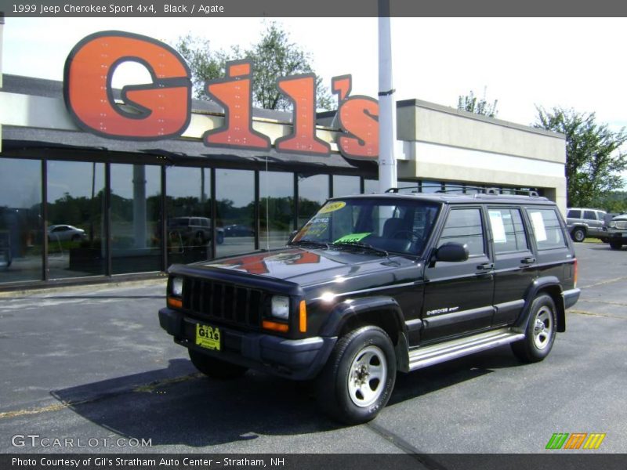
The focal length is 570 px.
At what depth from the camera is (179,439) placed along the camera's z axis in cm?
417

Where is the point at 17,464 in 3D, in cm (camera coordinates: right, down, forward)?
(-195, 151, 375)

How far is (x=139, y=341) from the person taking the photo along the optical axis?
7273mm

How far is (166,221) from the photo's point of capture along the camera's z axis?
13.8 meters

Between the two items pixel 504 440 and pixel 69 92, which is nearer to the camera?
pixel 504 440

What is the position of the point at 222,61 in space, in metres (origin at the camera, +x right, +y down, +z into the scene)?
(-6.86, -13.05, 42.88)

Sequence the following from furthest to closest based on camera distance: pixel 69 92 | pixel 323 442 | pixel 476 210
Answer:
pixel 69 92
pixel 476 210
pixel 323 442

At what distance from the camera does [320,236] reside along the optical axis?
594 cm

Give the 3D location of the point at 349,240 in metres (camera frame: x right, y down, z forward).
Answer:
(0.35, 0.06, 5.62)

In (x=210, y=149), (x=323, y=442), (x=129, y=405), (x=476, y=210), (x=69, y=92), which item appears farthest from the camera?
(x=210, y=149)

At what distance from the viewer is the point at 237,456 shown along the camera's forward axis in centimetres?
390

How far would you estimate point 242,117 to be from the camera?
13906mm

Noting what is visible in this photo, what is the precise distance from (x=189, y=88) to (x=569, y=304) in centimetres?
927

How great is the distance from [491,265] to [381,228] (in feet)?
4.02

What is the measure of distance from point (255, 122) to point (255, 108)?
13.1 ft

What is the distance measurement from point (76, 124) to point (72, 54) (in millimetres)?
1361

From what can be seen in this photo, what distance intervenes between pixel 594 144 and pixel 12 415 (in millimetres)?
45226

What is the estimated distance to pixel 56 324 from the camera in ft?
27.3

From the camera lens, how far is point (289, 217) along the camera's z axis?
16297 mm

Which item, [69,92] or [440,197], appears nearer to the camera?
[440,197]

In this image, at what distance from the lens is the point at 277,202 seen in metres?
15.9

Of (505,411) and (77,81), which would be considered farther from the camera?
(77,81)

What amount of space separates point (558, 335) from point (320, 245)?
4268 mm
